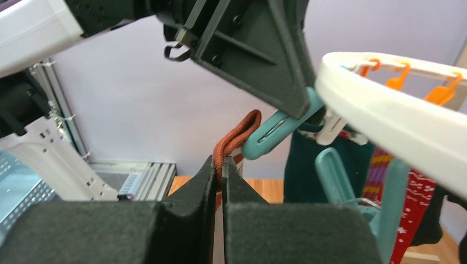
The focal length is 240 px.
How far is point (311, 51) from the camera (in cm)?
56.1
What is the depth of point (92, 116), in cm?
70.1
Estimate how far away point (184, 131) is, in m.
0.708
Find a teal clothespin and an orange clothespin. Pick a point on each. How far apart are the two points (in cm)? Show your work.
Teal clothespin: at (279, 126), depth ≈ 13.9 cm
Orange clothespin: at (440, 95), depth ≈ 24.7 cm
Difference in the image plane ≈ 19.5 cm
Depth difference = 24.7 − 13.9 = 10.8 cm
Distance = √(difference in the image plane² + depth difference²) = √(19.5² + 10.8²) = 22.3 cm
